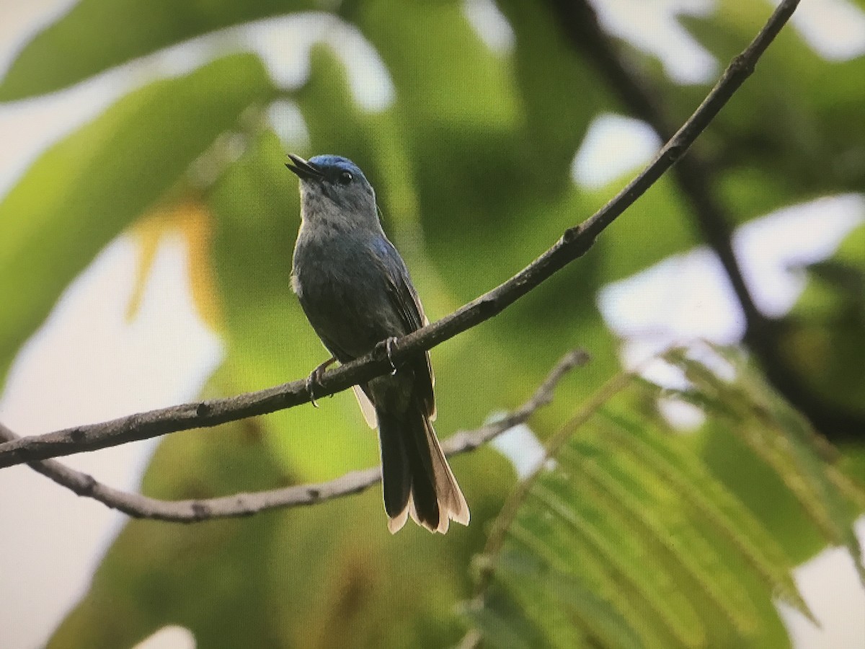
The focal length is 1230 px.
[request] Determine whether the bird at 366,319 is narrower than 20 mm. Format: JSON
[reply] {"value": false}
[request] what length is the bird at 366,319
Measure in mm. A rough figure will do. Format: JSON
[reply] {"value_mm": 145}
